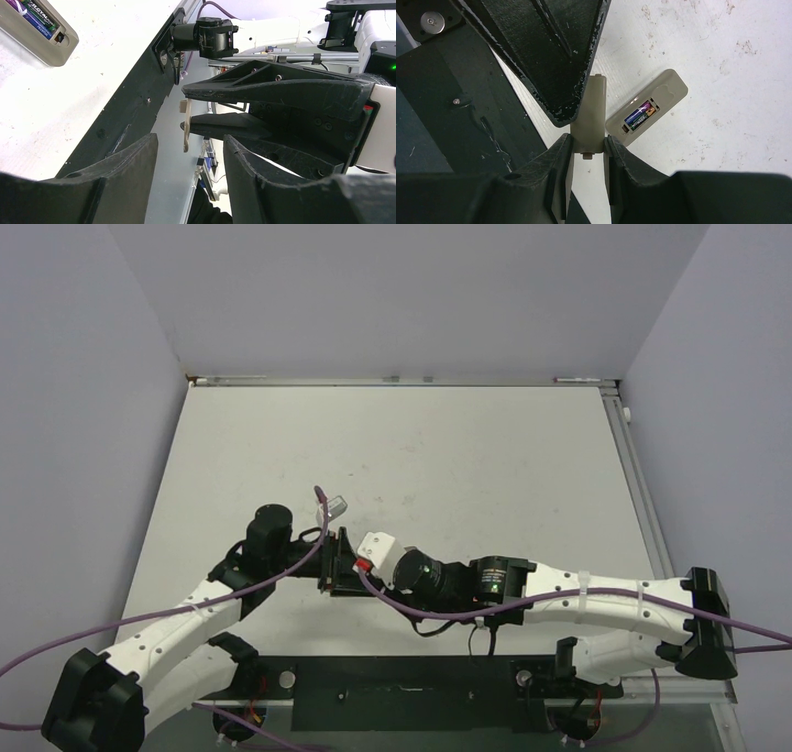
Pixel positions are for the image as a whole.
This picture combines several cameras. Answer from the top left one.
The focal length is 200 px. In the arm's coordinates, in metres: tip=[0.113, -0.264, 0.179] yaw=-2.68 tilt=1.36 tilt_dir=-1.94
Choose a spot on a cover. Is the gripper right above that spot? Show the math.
Cover: pixel (185, 126)
Spot straight below the gripper: (27, 122)
Offset right in the image ≈ 0.015 m
Offset up in the image ≈ 0.005 m
Image right, in the arm's axes = (cos(yaw), sin(yaw)) = (cos(-2.68), sin(-2.68)) = (-0.895, -0.445)
Image up, in the arm's axes = (-sin(yaw), cos(yaw)) = (0.445, -0.895)
Move = offset right * image right + offset up * image up = 0.015 * (-0.895, -0.445) + 0.005 * (0.445, -0.895) = (-0.011, -0.011) m
New position = tip + move = (0.113, -0.264) + (-0.011, -0.011) = (0.102, -0.275) m
Length of the move = sqrt((-0.011)^2 + (-0.011)^2) = 0.016 m
Lined up (within 0.02 m)? 0.016 < 0.02, so yes
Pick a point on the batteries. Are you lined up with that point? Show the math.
Batteries: pixel (39, 18)
Spot straight below the gripper: (27, 122)
Offset right in the image ≈ 0.009 m
Offset up in the image ≈ 0.098 m
Image right, in the arm's axes = (cos(yaw), sin(yaw)) = (cos(-2.68), sin(-2.68)) = (-0.895, -0.445)
Image up, in the arm's axes = (-sin(yaw), cos(yaw)) = (0.445, -0.895)
Move = offset right * image right + offset up * image up = 0.009 * (-0.895, -0.445) + 0.098 * (0.445, -0.895) = (0.036, -0.092) m
New position = tip + move = (0.113, -0.264) + (0.036, -0.092) = (0.149, -0.356) m
Length of the move = sqrt(0.036^2 + (-0.092)^2) = 0.099 m
Lined up (within 0.02 m)? 0.099 >= 0.02, so no
